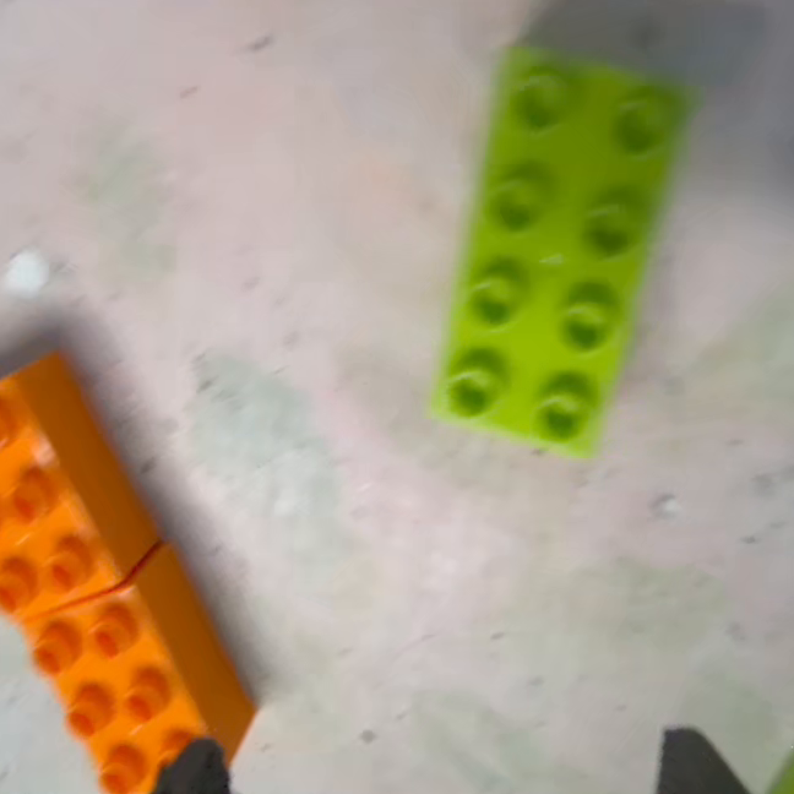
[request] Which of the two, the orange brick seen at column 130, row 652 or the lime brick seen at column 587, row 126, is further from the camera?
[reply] orange brick
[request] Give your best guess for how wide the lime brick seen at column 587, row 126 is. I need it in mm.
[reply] 30
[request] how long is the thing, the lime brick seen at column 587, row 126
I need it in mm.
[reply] 62
